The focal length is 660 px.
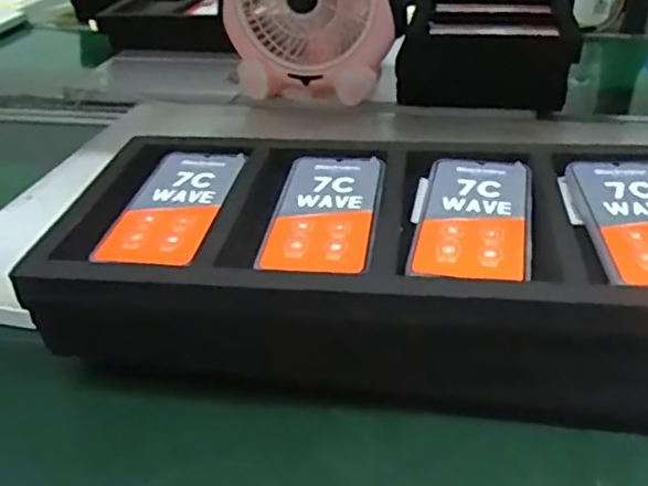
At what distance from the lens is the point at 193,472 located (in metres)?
0.43

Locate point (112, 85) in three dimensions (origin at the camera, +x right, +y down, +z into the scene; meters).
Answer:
(-0.327, -0.243, 1.026)

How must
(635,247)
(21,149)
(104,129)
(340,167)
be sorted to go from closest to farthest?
(635,247) → (340,167) → (104,129) → (21,149)

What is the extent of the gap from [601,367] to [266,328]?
0.21m

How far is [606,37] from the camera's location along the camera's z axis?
1.21 m

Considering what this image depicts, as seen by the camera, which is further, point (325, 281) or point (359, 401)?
point (359, 401)

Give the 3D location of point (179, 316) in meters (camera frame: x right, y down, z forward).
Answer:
(-0.095, 0.048, 0.434)

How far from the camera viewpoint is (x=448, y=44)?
87.8 centimetres

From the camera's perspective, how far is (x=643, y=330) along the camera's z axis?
38.6 cm

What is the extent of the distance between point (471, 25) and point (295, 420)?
640 mm

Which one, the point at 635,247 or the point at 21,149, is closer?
the point at 635,247

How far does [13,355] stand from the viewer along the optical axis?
538mm

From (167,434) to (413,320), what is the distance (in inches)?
7.38

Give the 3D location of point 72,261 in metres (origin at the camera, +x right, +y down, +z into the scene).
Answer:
(-0.168, 0.012, 0.444)

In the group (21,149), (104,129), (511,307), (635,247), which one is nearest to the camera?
(511,307)

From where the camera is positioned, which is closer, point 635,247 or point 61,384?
point 635,247

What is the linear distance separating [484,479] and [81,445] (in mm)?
269

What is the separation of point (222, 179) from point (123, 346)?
15.9 cm

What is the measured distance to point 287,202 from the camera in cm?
50.9

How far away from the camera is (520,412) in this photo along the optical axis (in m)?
0.44

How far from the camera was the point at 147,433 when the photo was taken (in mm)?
457

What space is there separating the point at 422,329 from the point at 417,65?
21.95 inches

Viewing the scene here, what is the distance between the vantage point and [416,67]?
0.89 m
